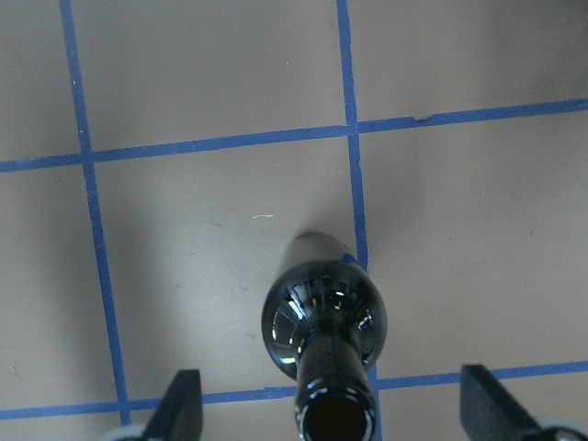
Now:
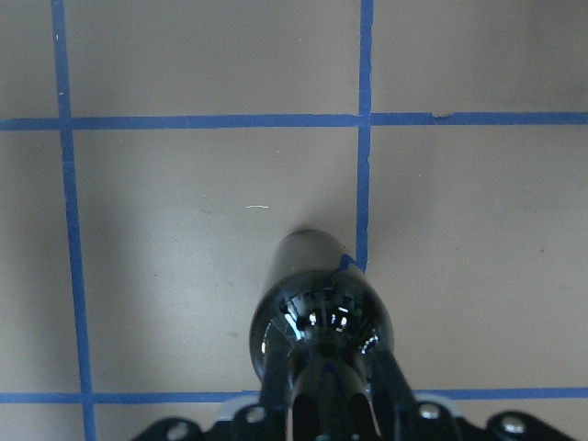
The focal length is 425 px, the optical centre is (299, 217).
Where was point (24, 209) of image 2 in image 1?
[56, 238]
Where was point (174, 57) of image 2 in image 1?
[177, 90]
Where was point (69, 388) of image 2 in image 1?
[107, 397]
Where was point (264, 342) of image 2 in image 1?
[273, 329]
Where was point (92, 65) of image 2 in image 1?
[106, 104]
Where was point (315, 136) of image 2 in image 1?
[309, 148]
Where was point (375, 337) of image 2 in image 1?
[369, 316]
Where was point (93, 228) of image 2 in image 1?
[117, 249]
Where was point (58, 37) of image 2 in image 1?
[75, 82]
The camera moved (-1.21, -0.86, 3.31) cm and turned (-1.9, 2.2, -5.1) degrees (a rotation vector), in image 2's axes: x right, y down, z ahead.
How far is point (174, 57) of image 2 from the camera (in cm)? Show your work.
Match in image 1: (177, 90)
Lens distortion: small
Corrected for the turn = (177, 90) rotated by (1.9, -2.2, 5.1) degrees = (170, 62)
Disparity in y = 62 − 57 = 5 px, too small to triangulate
Depth by eye ≈ 33.4 cm
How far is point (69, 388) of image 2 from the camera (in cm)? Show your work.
Match in image 1: (107, 397)
Lens distortion: small
Corrected for the turn = (107, 397) rotated by (1.9, -2.2, 5.1) degrees = (75, 365)
Disparity in y = 365 − 388 = -23 px
Pixels from centre = 365 − 217 = 148 px
Depth = (focal length × move down − pixels from centre × move ahead) ÷ disparity = (425 × (-0.86) − 148 × 3.31) ÷ (-23) = (-365.5 − 489.88) ÷ (-23) = -855.38 ÷ (-23) = 37.2 cm
